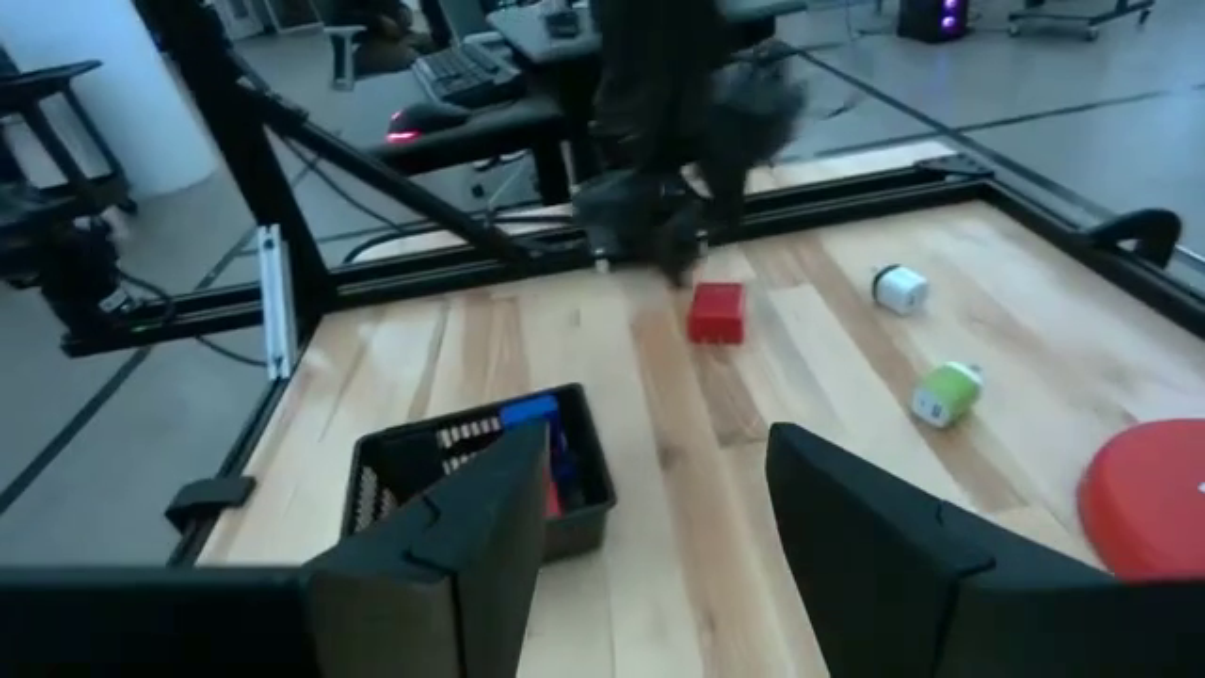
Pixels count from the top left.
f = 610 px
> To land on the keyboard at (471, 78), should the red block at (718, 304) move up or down on screen?
a. down b. up
b. up
> Horizontally in the photo, is the path from the basket at (407, 454) to the red block at (718, 304) to the right or to the left?
a. left b. right
b. right
> The keyboard at (471, 78) doesn't move. Which way, right or left, does the red block at (718, 304) need to travel in the image to reach it?
a. right b. left
b. left
> I need to know whether the red block at (718, 304) is narrow enough for fingers that open to 8 centimeters. Is it?
a. Yes b. No
a. Yes
> The keyboard at (471, 78) is fixed in place. Closer to the camera or farther from it: which way does the basket at (407, 454) have to go to reach it?
a. farther b. closer
a. farther
> Compared with the red block at (718, 304), is the basket at (407, 454) down or up in the picture?
a. down b. up
a. down
> Depth relative to the camera, the red block at (718, 304) vs the keyboard at (471, 78): closer or farther?
a. farther b. closer
b. closer
